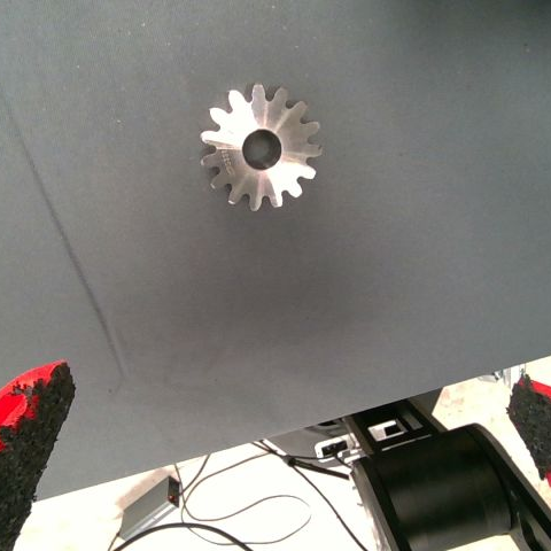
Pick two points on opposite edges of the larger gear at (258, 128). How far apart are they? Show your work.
True size ≈ 4.5 cm
Endpoints: (255, 85), (265, 195)
Size in pixels = √((265 - 255)² + (195 - 85)²) = 110 px
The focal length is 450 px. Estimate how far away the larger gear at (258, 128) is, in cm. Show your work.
Depth = focal length · true size / size in pixels = 450 · 4.5 / 110 = 18.4 cm
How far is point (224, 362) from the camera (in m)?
0.264
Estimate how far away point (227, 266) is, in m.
0.241
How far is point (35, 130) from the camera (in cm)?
20.4
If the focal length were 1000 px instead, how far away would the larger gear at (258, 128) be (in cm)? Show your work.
Depth = focal length · true size / size in pixels = 1000 · 4.5 / 110 = 40.9 cm
